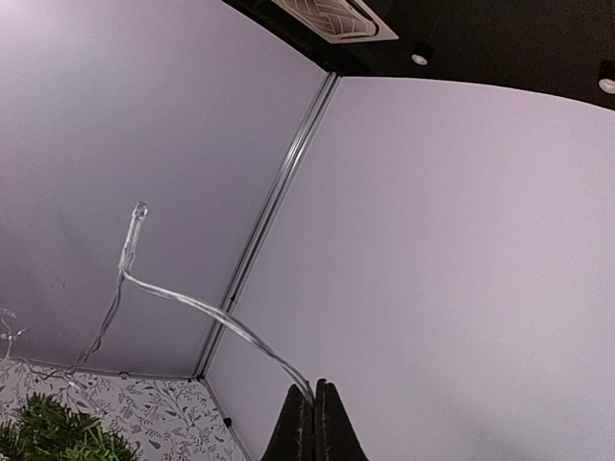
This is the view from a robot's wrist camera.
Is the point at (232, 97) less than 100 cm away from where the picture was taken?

yes

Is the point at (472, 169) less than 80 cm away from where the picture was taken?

yes

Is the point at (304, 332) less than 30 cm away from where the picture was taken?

no

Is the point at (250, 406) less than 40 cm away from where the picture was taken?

no

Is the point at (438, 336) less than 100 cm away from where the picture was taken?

yes

